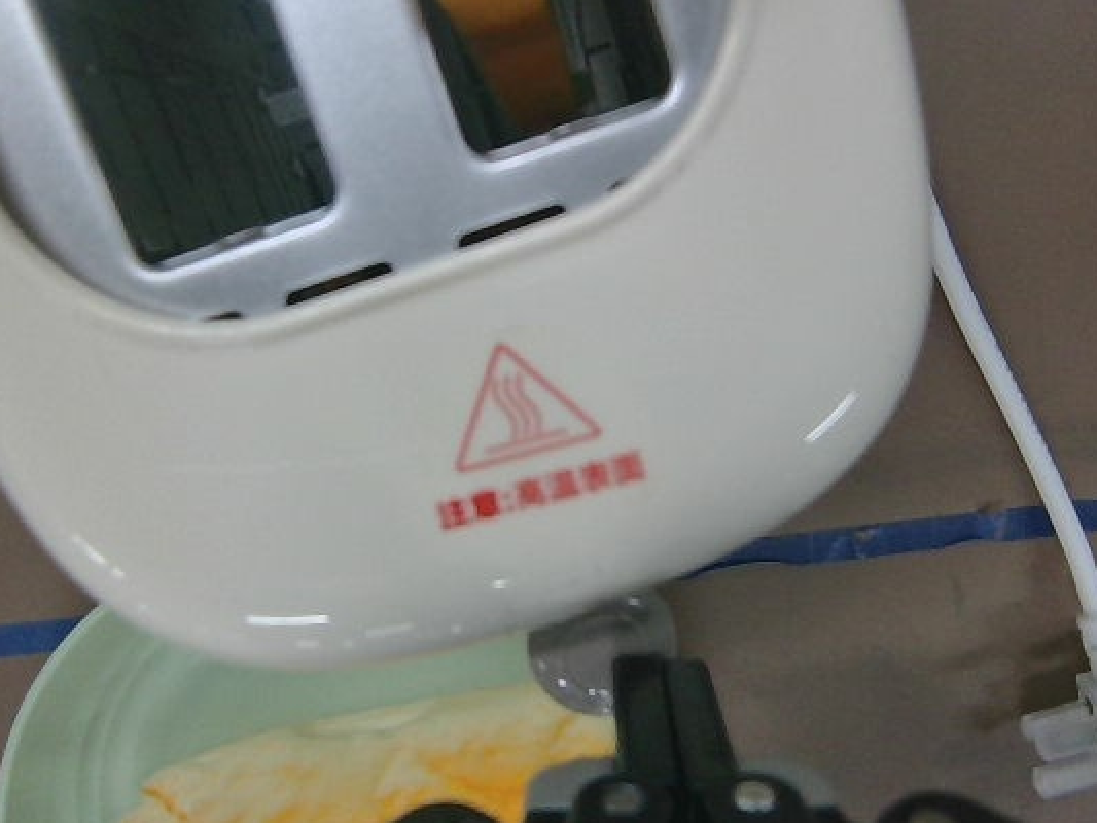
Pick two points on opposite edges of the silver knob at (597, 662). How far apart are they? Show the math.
True span ≈ 2.2 cm
Edges: (540, 686), (673, 631)
Span in pixels = √((673 - 540)² + (686 - 631)²) = 144 px
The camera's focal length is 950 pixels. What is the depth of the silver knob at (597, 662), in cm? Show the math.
Distance from the camera = focal length × true span / span in pixels = 950 × 2.2 / 144 = 14.5 cm
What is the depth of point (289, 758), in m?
0.254
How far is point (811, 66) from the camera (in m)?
0.109
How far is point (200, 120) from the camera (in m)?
0.134
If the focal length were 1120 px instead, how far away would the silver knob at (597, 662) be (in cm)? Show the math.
Distance from the camera = focal length × true span / span in pixels = 1120 × 2.2 / 144 = 17.1 cm
